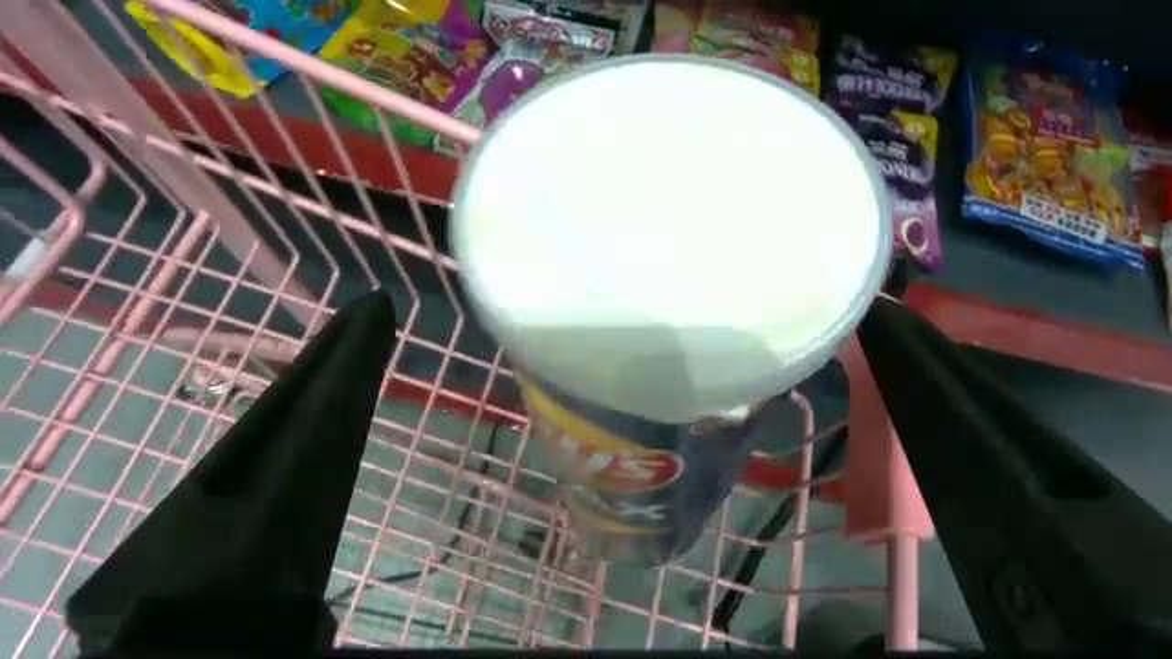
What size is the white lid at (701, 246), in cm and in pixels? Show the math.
Real span ≈ 6.6 cm
Endpoints: (470, 154), (861, 311)
Span in the image = √((861 − 470)² + (311 − 154)²) = 421 px
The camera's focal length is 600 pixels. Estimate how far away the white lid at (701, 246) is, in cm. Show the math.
Distance = focal length × real span ÷ span in the image = 600 × 6.6 ÷ 421 = 9.4 cm
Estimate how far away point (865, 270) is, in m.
0.091
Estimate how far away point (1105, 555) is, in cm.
6.9
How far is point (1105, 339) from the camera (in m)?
0.480
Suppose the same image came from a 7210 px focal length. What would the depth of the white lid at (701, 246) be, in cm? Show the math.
Distance = focal length × real span ÷ span in the image = 7210 × 6.6 ÷ 421 = 113.0 cm
